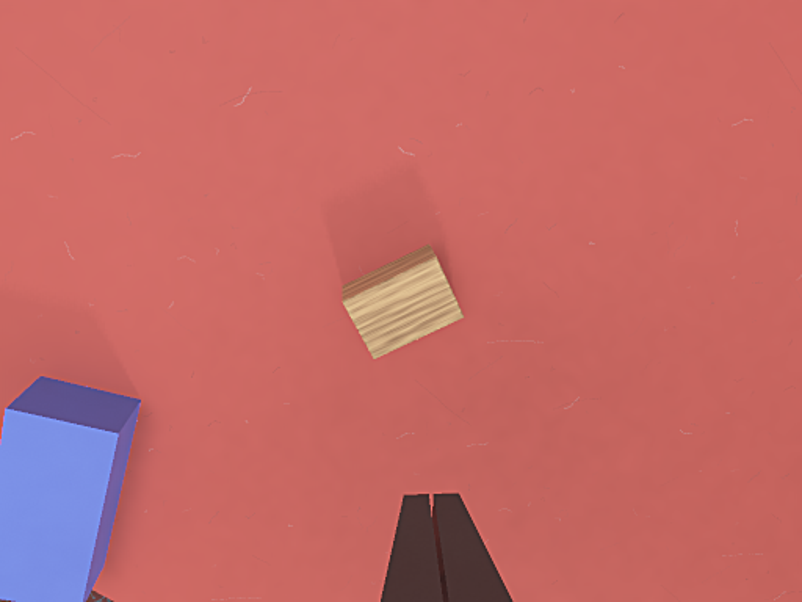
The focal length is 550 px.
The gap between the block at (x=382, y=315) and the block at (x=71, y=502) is 112 mm.
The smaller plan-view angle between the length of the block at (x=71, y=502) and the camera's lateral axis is 71 degrees.
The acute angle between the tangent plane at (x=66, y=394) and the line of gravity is 0 degrees.
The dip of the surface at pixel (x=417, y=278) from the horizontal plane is 1 degree.
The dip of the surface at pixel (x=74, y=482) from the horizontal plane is 0 degrees.
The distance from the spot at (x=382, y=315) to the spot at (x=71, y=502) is 164 mm.
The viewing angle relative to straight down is 21 degrees.
